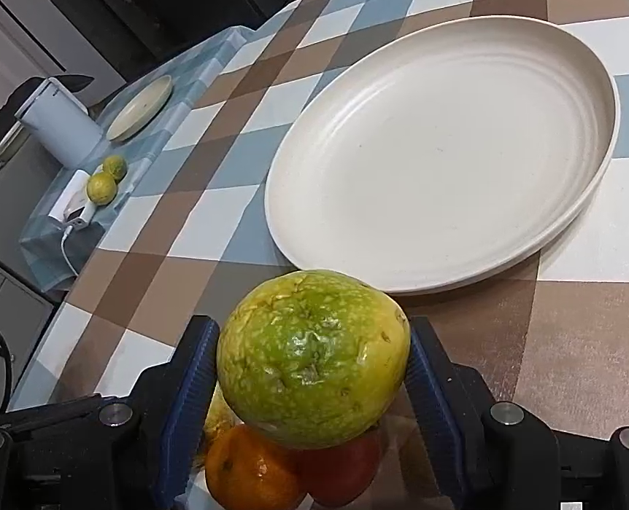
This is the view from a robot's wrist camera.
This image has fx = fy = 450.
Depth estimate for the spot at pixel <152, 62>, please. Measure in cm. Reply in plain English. 254.8 cm or so.
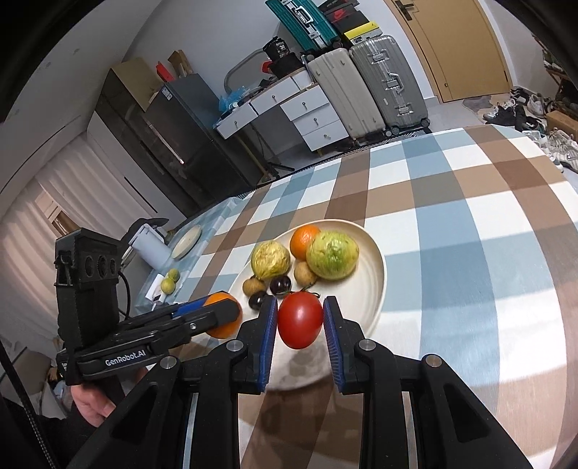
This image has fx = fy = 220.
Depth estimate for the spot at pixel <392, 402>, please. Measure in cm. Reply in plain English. 5.0 cm or so.
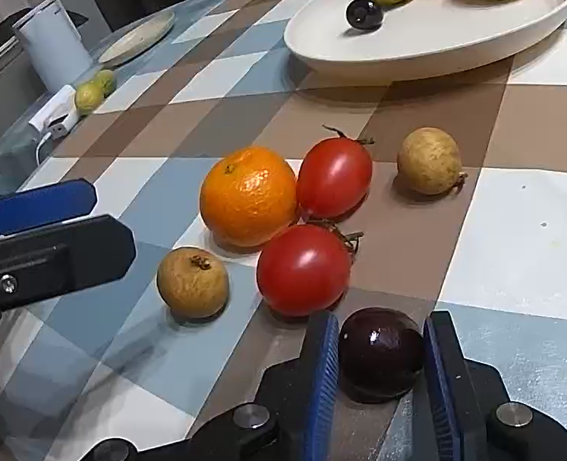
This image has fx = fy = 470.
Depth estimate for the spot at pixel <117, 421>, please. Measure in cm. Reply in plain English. 16.6 cm or so.
